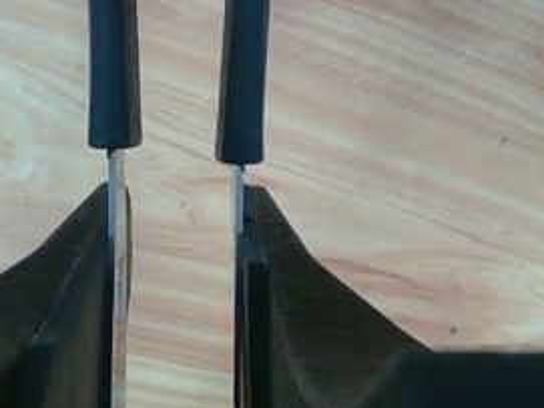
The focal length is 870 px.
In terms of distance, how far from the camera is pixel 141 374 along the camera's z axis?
31.8cm

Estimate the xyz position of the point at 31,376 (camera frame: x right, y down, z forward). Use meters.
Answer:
(-0.019, 0.014, 0.070)

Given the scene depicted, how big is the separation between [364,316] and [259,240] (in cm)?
2.6

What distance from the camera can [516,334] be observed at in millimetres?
336

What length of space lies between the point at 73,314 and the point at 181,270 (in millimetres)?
202

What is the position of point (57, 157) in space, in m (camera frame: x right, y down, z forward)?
(-0.065, -0.014, 0.257)

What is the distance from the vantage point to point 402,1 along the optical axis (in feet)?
0.80

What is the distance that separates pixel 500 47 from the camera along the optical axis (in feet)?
0.85

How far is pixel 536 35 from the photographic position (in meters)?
0.26

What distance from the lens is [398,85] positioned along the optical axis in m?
0.26

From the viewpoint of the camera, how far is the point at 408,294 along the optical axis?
12.38 inches

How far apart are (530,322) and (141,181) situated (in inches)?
6.25

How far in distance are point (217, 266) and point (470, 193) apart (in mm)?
87

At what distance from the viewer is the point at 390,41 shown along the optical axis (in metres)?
0.25

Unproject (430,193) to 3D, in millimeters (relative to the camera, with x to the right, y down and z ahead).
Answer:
(51, -4, 288)

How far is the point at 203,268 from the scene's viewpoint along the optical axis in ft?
0.96
